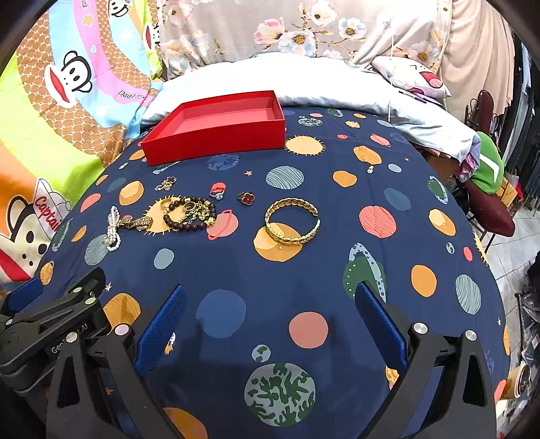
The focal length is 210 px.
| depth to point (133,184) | 0.274 m |
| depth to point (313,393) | 0.113 m |
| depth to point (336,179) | 0.262 m |
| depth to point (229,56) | 0.909 m |
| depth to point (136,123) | 0.435 m |
